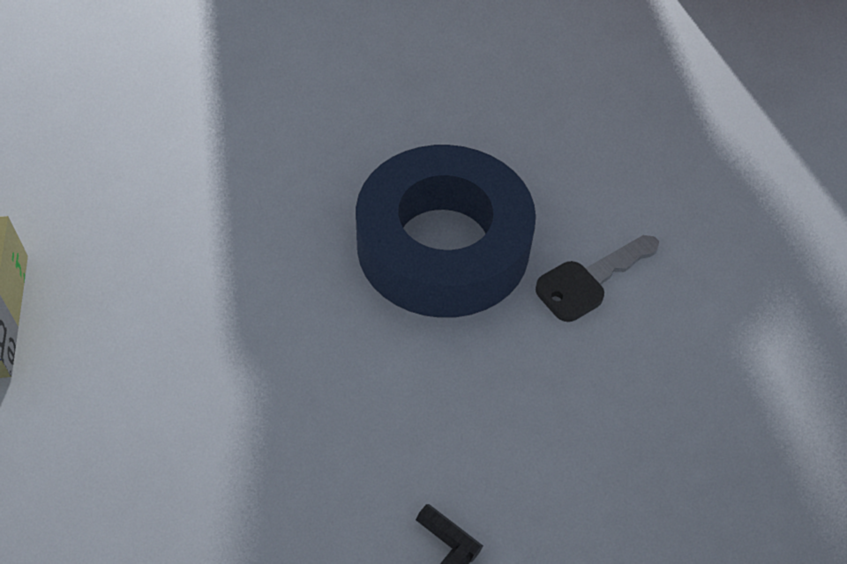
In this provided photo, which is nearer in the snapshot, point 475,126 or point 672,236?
point 672,236

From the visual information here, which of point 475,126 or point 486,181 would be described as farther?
point 475,126

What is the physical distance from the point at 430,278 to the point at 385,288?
20 millimetres

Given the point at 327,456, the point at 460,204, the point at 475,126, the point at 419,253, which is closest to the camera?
the point at 327,456

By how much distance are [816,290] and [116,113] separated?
0.264 metres

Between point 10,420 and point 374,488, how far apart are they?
11.5 cm

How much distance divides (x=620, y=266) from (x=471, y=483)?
0.314 ft

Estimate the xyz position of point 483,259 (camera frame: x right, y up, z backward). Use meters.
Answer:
(0.020, 0.007, -0.326)

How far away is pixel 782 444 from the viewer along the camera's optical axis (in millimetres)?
312

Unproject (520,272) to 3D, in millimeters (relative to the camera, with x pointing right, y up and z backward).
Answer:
(33, 3, -339)

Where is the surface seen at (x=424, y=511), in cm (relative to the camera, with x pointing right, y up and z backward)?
(0.0, -6.6, -29.1)

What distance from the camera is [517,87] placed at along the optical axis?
39.8 centimetres

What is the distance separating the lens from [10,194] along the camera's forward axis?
36.0 cm

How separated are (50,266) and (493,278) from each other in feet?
0.495

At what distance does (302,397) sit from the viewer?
31.7cm

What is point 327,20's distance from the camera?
41.7 cm

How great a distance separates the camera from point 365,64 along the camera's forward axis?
1.323 feet

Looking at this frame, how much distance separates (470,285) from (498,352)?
2.5 centimetres

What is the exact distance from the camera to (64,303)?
0.334 m

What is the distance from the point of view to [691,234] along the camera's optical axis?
0.359 meters

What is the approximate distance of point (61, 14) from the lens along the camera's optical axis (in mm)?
415

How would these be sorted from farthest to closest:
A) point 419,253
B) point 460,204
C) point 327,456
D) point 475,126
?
point 475,126
point 460,204
point 419,253
point 327,456
